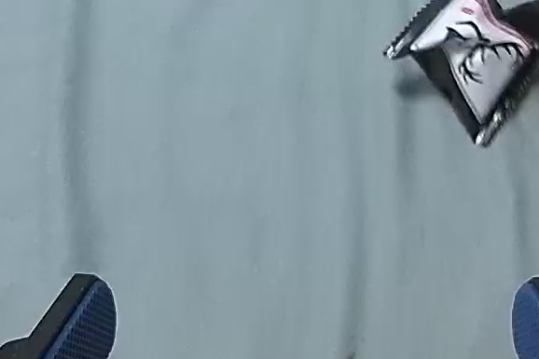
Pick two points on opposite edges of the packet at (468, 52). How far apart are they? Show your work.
Real span ~ 5.9 cm
Edge pixels: (422, 8), (518, 100)
Apparent span = sqrt((518 - 422)**2 + (100 - 8)**2) = 133 px
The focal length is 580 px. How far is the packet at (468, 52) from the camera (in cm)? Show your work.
Distance from the camera = focal length * real span / apparent span = 580 * 5.9 / 133 = 25.7 cm
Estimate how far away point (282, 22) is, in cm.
28.9
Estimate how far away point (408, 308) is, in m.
0.208
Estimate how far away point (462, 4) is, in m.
0.239
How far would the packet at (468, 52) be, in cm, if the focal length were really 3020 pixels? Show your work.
Distance from the camera = focal length * real span / apparent span = 3020 * 5.9 / 133 = 134.0 cm
